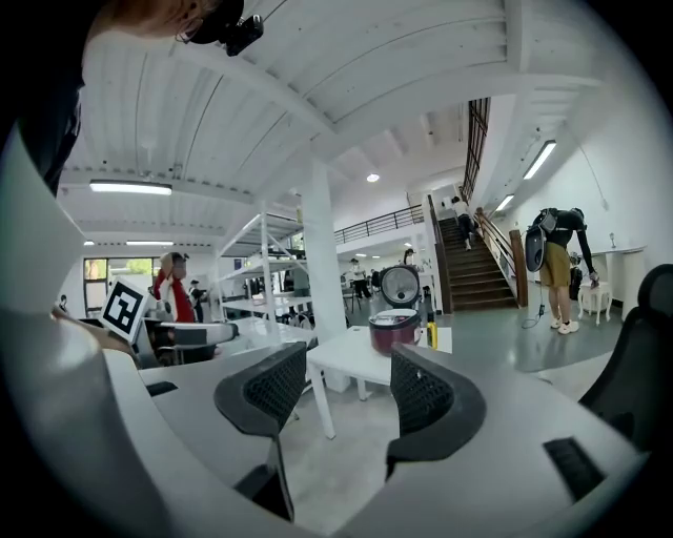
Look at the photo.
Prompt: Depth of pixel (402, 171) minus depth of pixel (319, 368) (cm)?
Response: 498

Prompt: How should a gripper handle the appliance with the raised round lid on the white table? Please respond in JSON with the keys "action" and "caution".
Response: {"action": "Press the raised lid down gently until it closes.", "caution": "Keep the gripper fingers clear of the hinge and the rim."}

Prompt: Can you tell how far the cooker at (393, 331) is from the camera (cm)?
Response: 67

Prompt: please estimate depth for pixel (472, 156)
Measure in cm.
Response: 281

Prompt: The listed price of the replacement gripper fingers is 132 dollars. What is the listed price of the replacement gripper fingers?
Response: 132 dollars

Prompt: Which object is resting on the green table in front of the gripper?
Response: The table is white, not green; a cooker is on it.

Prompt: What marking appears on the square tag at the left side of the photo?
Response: It bears a black and white blocky pattern resembling a fiducial marker.

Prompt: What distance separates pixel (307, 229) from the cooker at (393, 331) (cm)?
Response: 131

